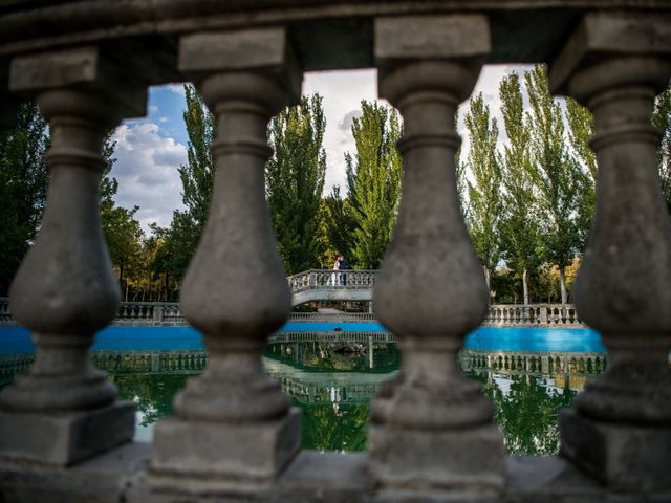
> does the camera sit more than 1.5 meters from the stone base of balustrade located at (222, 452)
no
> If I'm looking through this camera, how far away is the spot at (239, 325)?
approx. 70.6 centimeters
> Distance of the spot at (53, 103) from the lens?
approx. 80.1 centimeters
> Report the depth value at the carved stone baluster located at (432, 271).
approx. 69.2 centimeters
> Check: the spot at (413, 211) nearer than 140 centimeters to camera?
yes
